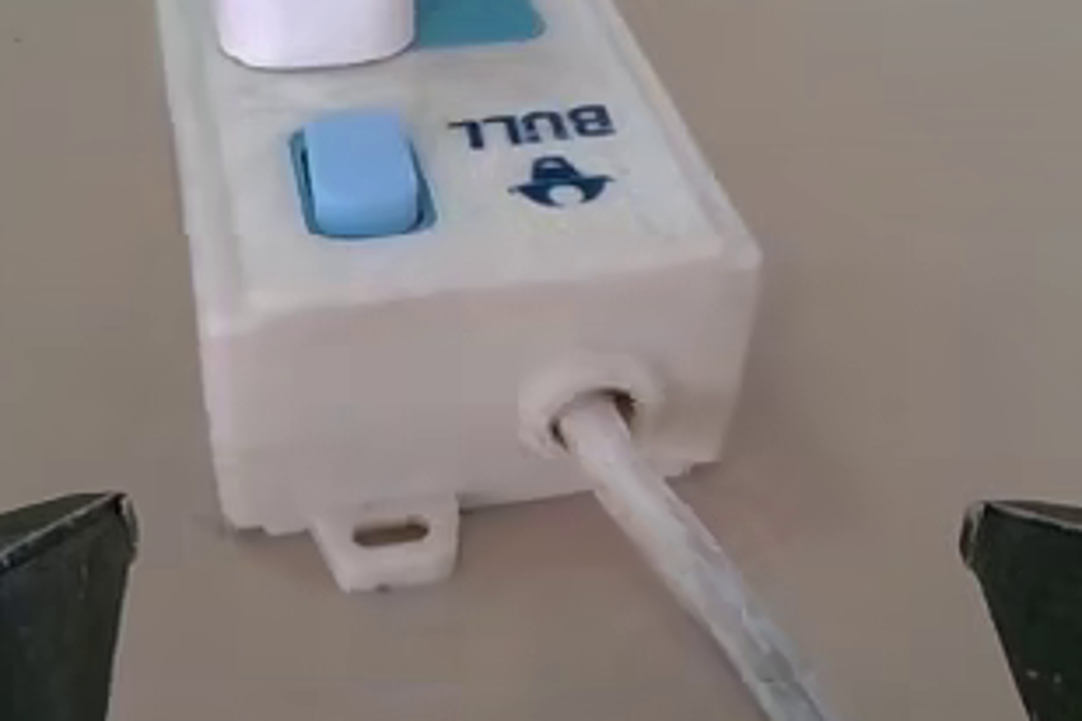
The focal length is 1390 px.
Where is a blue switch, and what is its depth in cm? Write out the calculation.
Pixel: (348, 176)
Edges: (300, 189), (419, 161)
Size in pixels = √((419 - 300)² + (189 - 161)²) = 122 px
Physical size ≈ 1.3 cm
Distance = focal length · physical size / size in pixels = 1390 · 1.3 / 122 = 14.8 cm
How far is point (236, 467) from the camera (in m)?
0.150
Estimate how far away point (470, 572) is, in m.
0.166
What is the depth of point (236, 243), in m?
0.145
